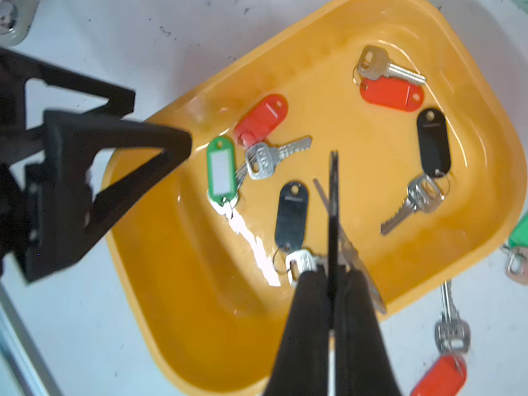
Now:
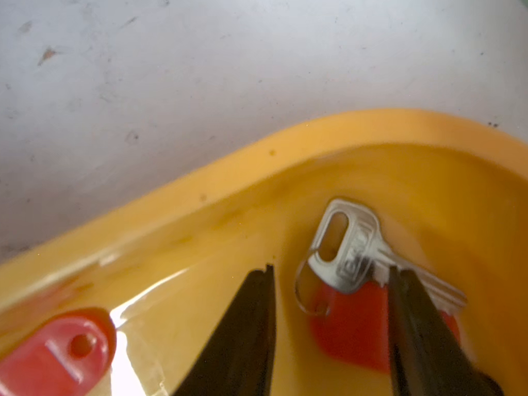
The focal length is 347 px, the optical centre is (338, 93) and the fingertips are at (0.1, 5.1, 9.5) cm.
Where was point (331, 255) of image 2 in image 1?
[368, 69]
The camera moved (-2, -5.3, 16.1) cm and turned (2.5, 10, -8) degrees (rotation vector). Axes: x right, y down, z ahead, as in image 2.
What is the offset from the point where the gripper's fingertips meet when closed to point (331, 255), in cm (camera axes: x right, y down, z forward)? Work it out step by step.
Match in image 1: (368, 69)
Lens distortion: small, but non-square pixels can throw off triangulation
Depth ≈ 11.1 cm
Right of the camera ≈ -0.2 cm
Down from the camera ≈ 4.8 cm
From the fingertips = (right, down, depth) − fingertips = (-0.2, 4.8, 11.1) − (0.1, 5.1, 9.5) = (-0.3, -0.3, 1.6) cm
Would closing now pinch that exact spot? no
